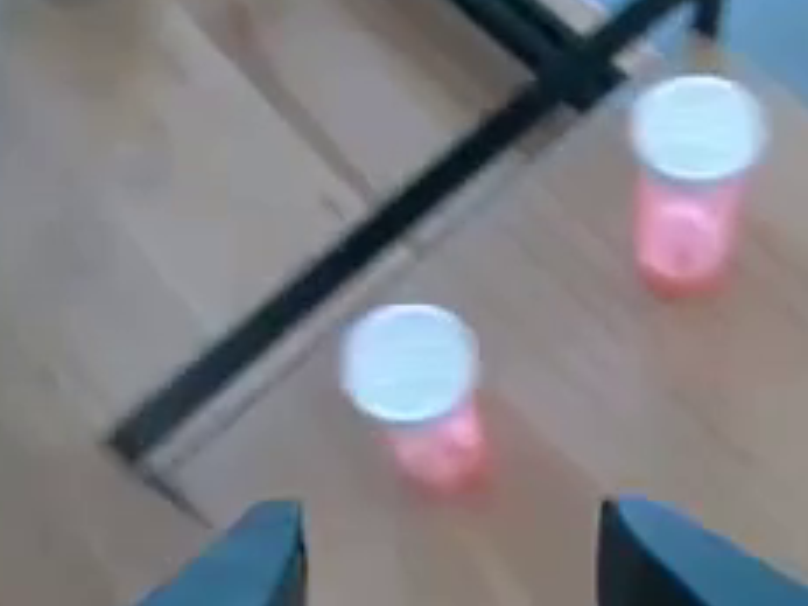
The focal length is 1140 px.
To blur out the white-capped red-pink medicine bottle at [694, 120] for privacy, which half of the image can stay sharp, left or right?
left
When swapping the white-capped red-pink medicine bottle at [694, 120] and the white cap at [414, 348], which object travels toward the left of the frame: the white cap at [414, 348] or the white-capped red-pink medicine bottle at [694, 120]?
the white-capped red-pink medicine bottle
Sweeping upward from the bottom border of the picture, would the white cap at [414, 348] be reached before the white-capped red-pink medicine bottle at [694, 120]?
yes
